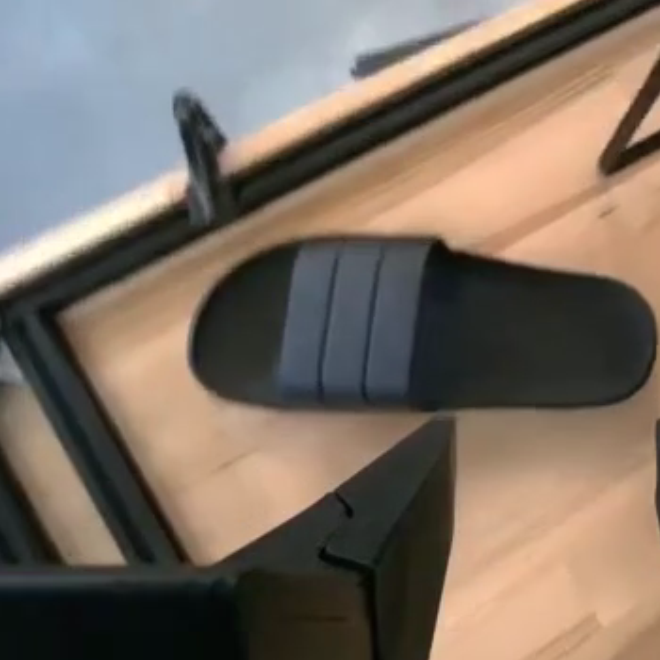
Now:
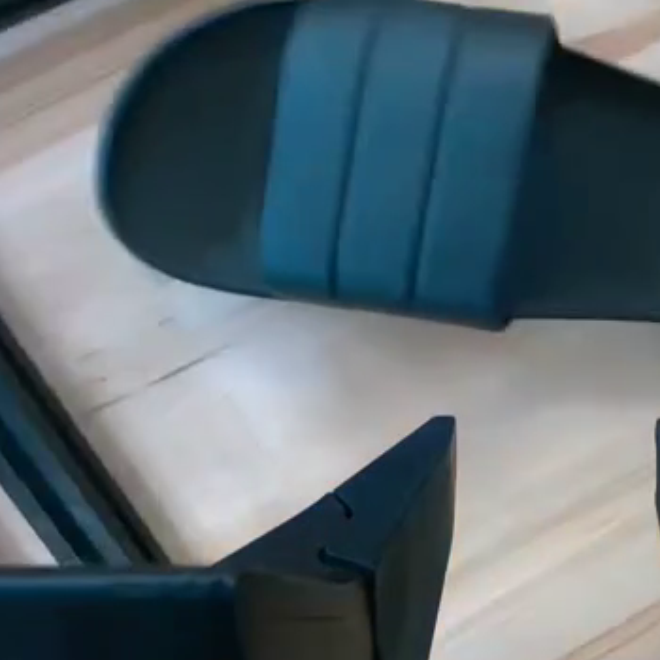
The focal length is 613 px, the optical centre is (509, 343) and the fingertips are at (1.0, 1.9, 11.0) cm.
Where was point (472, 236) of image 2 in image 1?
[394, 354]
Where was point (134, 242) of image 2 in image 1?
[206, 380]
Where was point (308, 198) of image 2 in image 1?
[305, 345]
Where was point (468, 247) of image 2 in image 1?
[393, 360]
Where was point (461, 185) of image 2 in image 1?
[387, 328]
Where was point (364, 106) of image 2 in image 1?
[334, 294]
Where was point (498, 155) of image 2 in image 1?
[405, 310]
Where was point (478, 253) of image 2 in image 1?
[399, 364]
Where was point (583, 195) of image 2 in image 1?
[472, 331]
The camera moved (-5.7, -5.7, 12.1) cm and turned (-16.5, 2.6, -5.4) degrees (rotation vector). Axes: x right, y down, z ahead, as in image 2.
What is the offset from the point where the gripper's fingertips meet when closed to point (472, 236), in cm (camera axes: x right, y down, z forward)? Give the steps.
Match in image 1: (394, 354)
Lens distortion: small
Corrected for the turn = (394, 354) rotated by (16.5, -2.6, 5.4) degrees = (368, 160)
Shift in x = 368 - 472 = -104 px
Pixels from centre = 368 - 509 = -141 px
Depth = (focal length · move right - pixels from centre · move ahead) / shift = (613 · (-5.7) - (-141) · 12.1) / (-104) = (-3494.1 - (-1706.1)) / (-104) = -1788 / (-104) = 17.2 cm
Right of the camera = (x - centre x) · depth / focal length = (472 - 509) · 17.2 / 613 = -1.0 cm
Down from the camera = (y - centre y) · depth / focal length = (236 - 343) · 17.2 / 613 = -3.0 cm
From the fingertips = (right, down, depth) - fingertips = (-1.0, -3.0, 17.2) - (1.0, 1.9, 11.0) = (-2.0, -4.9, 6.2) cm
Would closing now pinch that exact spot? no
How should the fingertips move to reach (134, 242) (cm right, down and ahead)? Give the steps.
Match in image 1: (206, 380)
Lens distortion: small
Corrected for the turn = (206, 380) rotated by (16.5, -2.6, 5.4) degrees = (166, 168)
Shift in y = 168 - 242 = -74 px
Pixels from centre = 168 - 343 = -175 px
Depth = (focal length · move down - pixels from centre · move ahead) / shift = (613 · (-5.7) - (-175) · 12.1) / (-74) = (-3494.1 - (-2117.5)) / (-74) = -1376.6 / (-74) = 18.6 cm
Right of the camera = (x - centre x) · depth / focal length = (134 - 509) · 18.6 / 613 = -11.4 cm
Down from the camera = (y - centre y) · depth / focal length = (242 - 343) · 18.6 / 613 = -3.1 cm
From the fingertips = (right, down, depth) - fingertips = (-11.4, -3.1, 18.6) - (1.0, 1.9, 11.0) = (-12.4, -5.0, 7.6) cm
Would closing now pinch that exact spot? no
